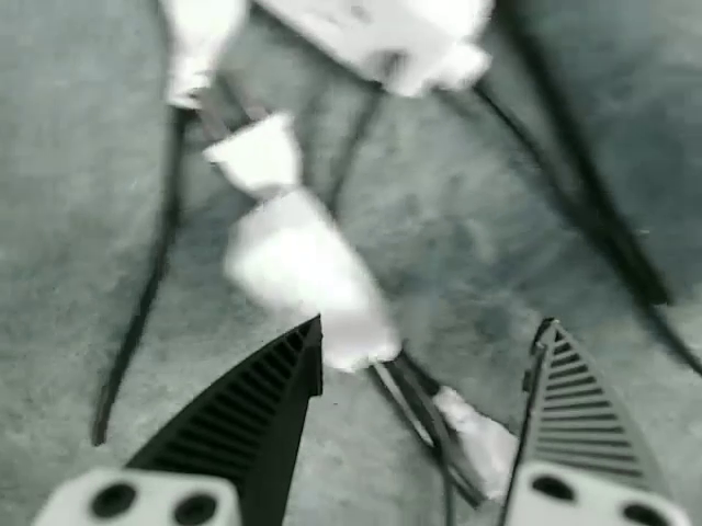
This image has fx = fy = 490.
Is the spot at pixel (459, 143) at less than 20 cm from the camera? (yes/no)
yes

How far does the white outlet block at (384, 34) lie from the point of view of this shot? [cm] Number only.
12.1

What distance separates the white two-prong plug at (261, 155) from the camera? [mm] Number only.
140

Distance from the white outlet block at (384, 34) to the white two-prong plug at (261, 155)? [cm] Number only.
4.6

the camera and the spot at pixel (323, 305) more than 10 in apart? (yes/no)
no

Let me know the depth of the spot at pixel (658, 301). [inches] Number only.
6.2

